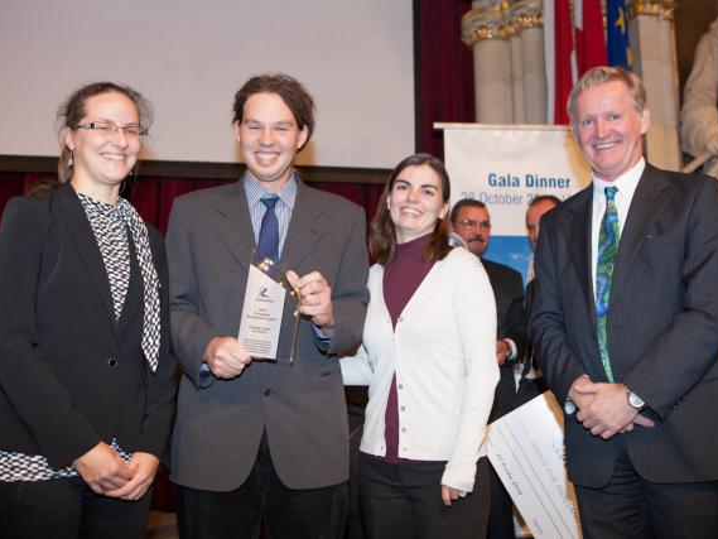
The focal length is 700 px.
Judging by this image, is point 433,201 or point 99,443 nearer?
point 99,443

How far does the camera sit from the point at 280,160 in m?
2.27

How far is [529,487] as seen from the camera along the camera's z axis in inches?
123

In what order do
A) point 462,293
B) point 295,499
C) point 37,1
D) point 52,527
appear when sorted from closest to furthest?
point 52,527 < point 295,499 < point 462,293 < point 37,1

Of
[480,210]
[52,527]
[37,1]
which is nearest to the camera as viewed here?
[52,527]

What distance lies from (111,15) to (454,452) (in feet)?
17.4

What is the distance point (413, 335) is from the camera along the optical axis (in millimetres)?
2451

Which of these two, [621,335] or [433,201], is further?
[433,201]

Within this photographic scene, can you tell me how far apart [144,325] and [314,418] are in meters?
0.57

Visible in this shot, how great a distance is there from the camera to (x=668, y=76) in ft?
20.0

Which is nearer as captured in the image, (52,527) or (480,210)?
(52,527)

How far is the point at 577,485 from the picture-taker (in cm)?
221

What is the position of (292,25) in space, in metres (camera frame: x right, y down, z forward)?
(-0.61, -2.23, 6.39)

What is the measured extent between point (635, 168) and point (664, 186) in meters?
0.13

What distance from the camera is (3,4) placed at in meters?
5.90

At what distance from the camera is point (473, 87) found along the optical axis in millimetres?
7391

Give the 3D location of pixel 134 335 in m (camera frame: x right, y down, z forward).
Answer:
(-0.64, 0.19, 1.99)

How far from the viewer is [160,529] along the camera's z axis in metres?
5.77

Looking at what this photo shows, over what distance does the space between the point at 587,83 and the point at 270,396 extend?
148 centimetres

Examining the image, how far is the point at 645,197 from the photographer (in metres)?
2.25

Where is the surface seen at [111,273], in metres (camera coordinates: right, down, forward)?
(-0.70, 0.01, 1.99)

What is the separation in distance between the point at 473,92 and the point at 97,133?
19.2ft

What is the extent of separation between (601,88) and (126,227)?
1601 millimetres
